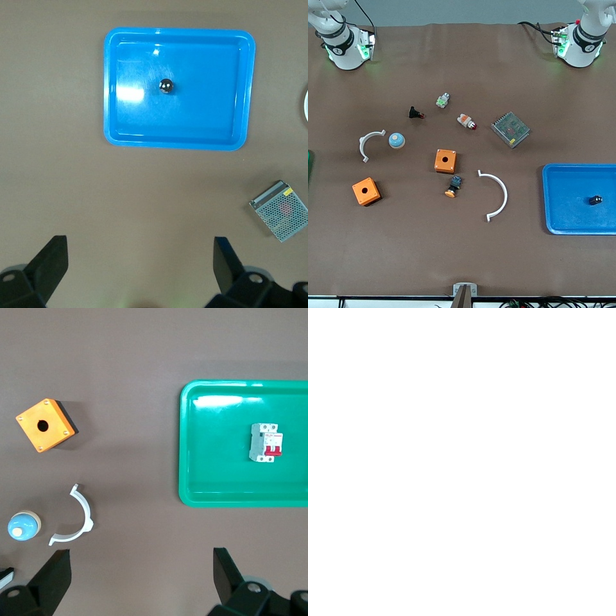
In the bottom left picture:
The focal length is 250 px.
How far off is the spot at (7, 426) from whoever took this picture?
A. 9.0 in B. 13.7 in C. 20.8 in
C
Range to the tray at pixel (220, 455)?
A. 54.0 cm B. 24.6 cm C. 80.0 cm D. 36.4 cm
A
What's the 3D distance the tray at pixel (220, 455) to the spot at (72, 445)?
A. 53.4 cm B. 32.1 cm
B
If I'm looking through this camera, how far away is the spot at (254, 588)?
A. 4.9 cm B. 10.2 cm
B
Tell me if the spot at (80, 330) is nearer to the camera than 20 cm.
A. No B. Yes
A
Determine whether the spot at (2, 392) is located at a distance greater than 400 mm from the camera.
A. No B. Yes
B
